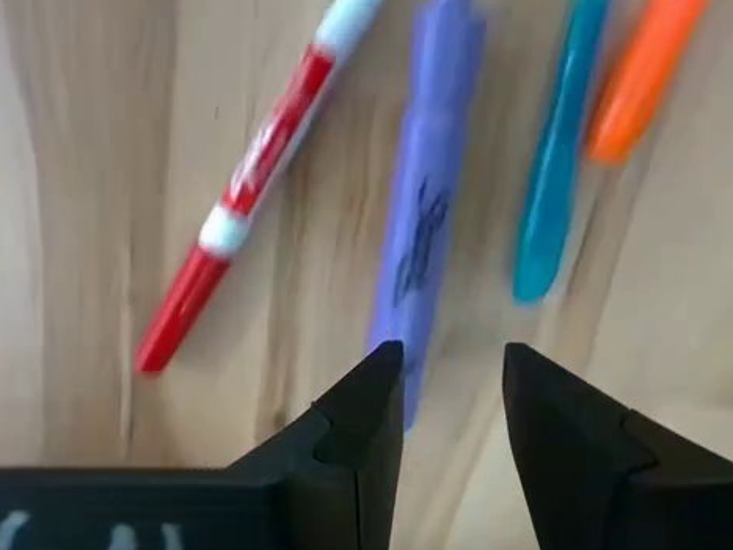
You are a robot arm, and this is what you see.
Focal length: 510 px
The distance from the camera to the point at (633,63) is 12.6 cm.
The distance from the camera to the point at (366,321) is 16.4 cm.
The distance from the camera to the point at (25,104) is 14.6 cm.
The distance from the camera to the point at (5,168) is 15.3 cm.
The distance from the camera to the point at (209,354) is 17.3 cm.
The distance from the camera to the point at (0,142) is 15.0 cm.
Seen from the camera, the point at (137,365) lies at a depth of 16.5 cm.
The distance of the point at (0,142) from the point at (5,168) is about 0.7 cm.
